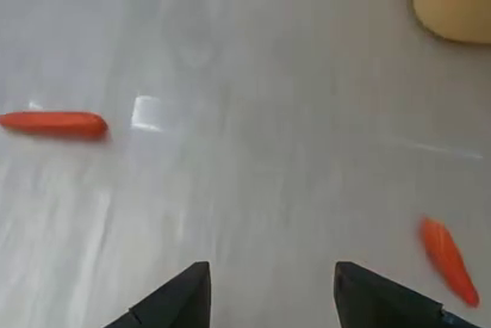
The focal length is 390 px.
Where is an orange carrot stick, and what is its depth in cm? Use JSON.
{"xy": [442, 251], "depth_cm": 21.8}
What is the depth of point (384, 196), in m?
0.237
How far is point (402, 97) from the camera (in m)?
0.261
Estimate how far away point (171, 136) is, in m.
0.222
